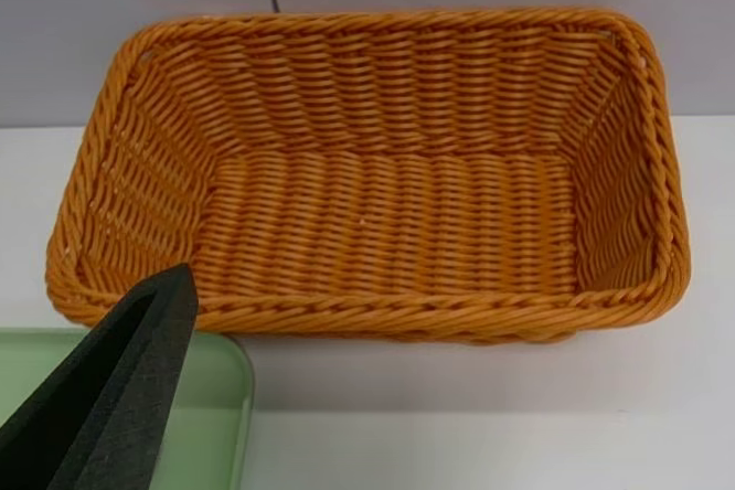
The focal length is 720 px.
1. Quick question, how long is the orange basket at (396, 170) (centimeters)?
29.5 cm
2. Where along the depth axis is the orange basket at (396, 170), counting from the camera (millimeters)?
446 mm
